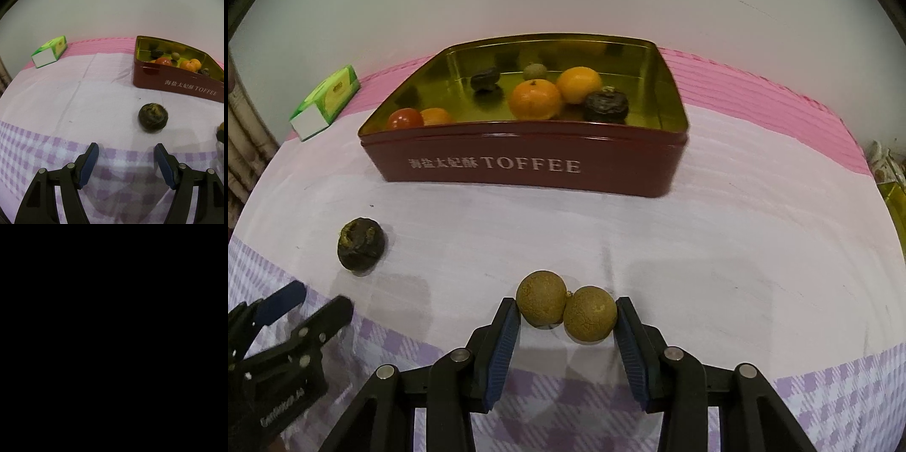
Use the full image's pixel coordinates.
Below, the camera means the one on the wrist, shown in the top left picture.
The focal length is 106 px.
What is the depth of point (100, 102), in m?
0.158
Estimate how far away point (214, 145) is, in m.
0.120
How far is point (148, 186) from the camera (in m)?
0.098
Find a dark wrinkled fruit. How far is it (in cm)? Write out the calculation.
Location: (153, 117)
Edges: (147, 103), (158, 130)
Apparent size = √((158 - 147)² + (130 - 103)²) = 29 px
True size ≈ 3.6 cm
Depth = focal length · true size / apparent size = 106 · 3.6 / 29 = 13.2 cm
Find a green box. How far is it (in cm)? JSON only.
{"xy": [50, 51], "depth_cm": 21.6}
